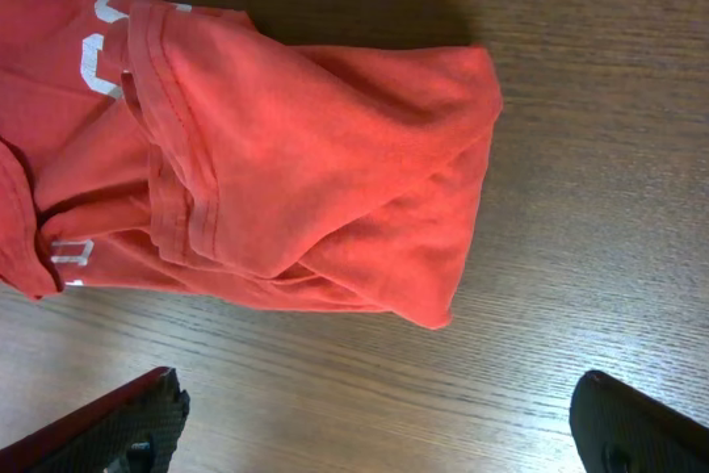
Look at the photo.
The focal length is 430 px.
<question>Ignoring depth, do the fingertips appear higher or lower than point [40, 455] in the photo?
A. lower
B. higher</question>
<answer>B</answer>
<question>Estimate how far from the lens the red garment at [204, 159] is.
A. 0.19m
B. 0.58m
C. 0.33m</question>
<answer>A</answer>
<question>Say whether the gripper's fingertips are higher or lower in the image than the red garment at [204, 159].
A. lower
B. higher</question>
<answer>A</answer>
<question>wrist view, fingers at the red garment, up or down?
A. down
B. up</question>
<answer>B</answer>
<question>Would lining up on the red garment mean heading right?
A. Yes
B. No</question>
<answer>B</answer>
